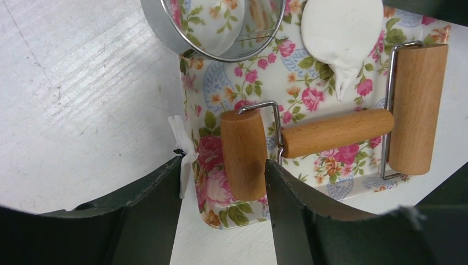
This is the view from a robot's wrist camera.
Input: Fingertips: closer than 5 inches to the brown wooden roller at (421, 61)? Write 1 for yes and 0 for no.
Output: 0
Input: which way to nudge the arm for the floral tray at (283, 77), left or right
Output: right
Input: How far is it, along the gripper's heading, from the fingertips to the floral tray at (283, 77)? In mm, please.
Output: 62
